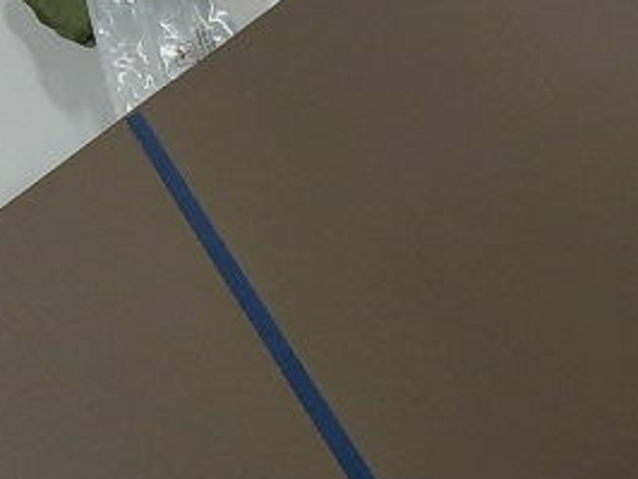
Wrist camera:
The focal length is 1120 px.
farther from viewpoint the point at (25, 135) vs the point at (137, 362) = The point at (25, 135)
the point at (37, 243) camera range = 62.9 centimetres
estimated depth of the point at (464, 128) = 56.2 centimetres
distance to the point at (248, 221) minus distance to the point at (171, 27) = -14.7 centimetres
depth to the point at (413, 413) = 51.7 centimetres
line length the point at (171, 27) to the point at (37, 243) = 18.3 centimetres
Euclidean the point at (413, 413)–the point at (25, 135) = 40.3 centimetres
